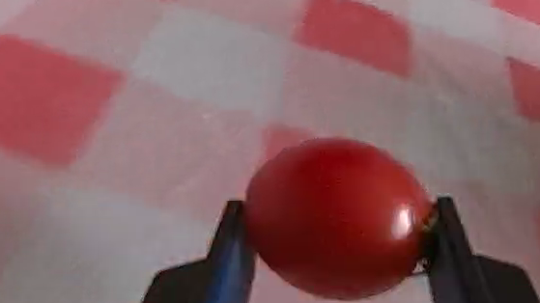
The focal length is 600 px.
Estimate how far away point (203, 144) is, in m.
0.200
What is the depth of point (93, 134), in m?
0.186
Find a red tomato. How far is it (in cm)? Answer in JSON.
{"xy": [336, 213], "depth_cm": 10.5}
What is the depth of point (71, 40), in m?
0.218
